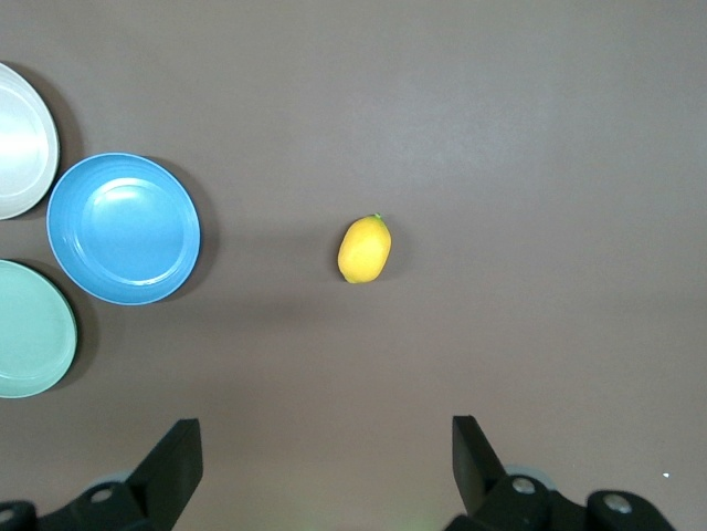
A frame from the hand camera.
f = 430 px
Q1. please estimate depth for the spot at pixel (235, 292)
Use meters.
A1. 0.597m

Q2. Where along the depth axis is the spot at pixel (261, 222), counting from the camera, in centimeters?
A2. 57.8cm

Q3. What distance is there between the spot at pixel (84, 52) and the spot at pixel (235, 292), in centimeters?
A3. 36.0cm

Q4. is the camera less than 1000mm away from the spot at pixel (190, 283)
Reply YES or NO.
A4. YES

